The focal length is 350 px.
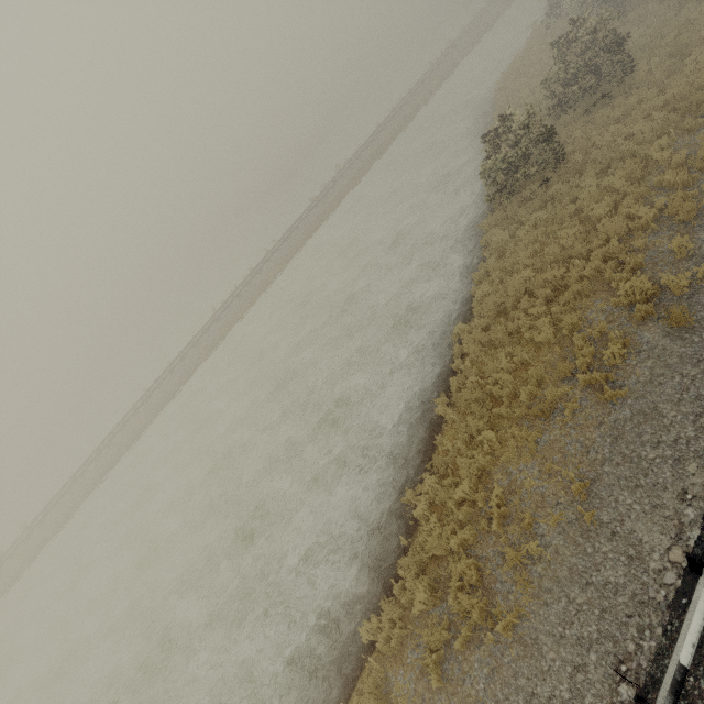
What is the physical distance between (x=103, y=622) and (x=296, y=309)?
60.8ft

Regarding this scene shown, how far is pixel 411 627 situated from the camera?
755 cm

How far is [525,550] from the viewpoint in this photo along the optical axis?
680cm

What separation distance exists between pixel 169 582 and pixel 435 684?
1265 cm

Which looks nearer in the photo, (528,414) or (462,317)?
(528,414)

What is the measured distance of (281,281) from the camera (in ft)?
97.5

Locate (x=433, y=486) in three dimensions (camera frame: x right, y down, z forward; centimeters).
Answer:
(213, 350, 915)

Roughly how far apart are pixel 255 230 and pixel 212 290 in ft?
41.7

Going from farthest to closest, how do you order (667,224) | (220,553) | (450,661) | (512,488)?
(220,553) > (667,224) > (512,488) > (450,661)

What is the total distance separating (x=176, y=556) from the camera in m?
15.4

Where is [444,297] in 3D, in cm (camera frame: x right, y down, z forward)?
(377, -221, 1427)

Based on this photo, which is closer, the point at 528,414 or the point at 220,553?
the point at 528,414

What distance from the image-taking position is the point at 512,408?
933cm

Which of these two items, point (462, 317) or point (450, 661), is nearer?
point (450, 661)

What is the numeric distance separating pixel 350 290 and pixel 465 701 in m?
17.2

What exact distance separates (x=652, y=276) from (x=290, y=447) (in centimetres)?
1325

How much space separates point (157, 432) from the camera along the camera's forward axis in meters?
26.7

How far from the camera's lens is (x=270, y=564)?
1169 centimetres

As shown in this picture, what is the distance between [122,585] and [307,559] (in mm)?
12211

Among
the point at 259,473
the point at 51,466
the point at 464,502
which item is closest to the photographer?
the point at 464,502

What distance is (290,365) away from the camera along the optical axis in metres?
19.3

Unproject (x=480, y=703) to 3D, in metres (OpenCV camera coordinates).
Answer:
(2.24, 6.13, 6.14)

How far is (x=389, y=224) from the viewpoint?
2255 centimetres
